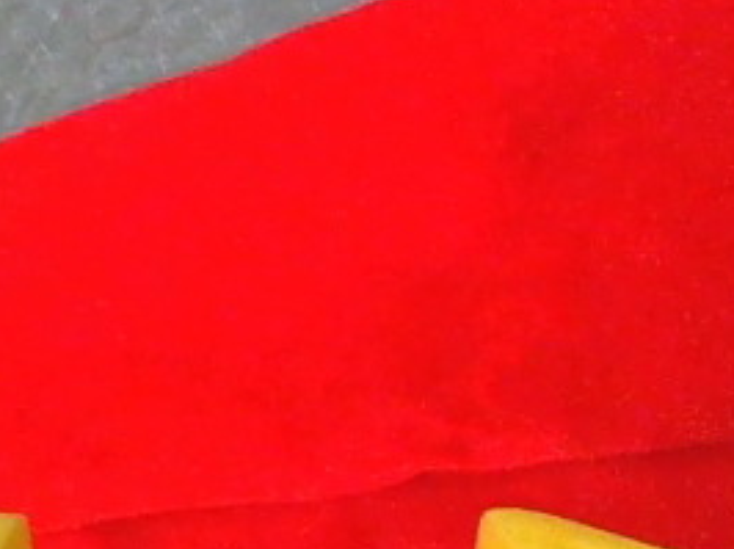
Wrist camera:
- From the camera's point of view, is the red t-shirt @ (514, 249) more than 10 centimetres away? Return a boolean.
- true
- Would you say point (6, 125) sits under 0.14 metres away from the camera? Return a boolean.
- false
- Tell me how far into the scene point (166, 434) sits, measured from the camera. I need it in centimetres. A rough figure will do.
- I'd estimate 21 centimetres.
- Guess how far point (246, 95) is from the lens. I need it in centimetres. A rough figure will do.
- Maybe 22 centimetres.
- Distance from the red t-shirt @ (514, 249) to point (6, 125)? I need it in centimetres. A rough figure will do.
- Just about 12 centimetres.
